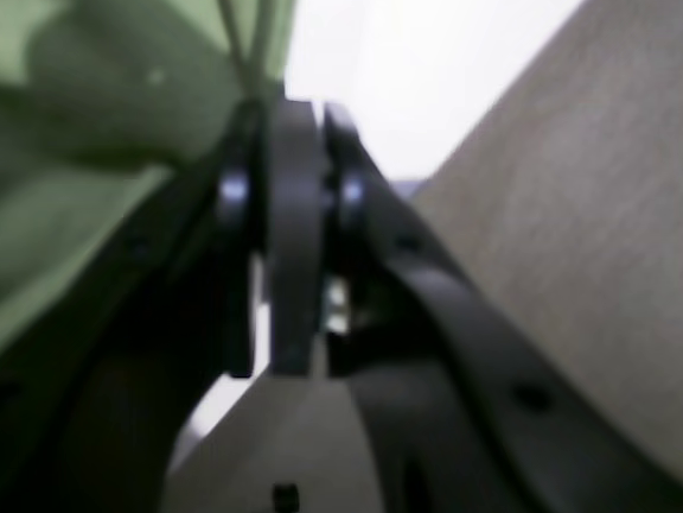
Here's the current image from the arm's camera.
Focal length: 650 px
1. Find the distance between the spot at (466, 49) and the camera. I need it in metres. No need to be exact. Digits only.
0.13
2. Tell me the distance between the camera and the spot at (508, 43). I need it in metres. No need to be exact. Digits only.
0.13
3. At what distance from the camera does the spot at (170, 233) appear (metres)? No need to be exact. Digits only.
0.09
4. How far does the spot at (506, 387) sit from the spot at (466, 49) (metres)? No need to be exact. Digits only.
0.08
